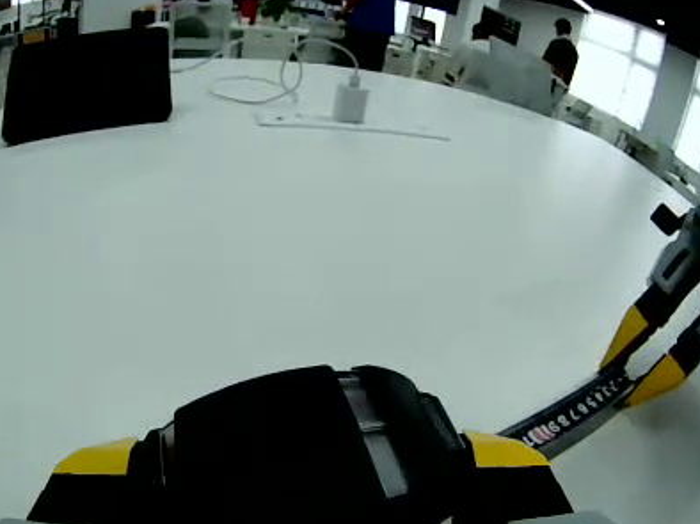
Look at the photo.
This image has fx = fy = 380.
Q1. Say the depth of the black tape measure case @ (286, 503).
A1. Estimated at 0.060 metres.

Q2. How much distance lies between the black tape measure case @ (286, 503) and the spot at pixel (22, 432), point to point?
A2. That's roughly 0.137 metres.

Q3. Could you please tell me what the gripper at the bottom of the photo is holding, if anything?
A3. It is holding a black object that looks like a tape measure case between its yellow-tipped fingers.

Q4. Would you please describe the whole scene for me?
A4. A large white table fills most of the view, with black and yellow grippers at the bottom and right and a strip marked with numbers between them. Towards the back of the table are a dark rectangular object and a white plug with a cable. Beyond it is a bright office-like room with people, furniture and windows.

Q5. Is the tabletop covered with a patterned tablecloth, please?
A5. No, it's plain white.

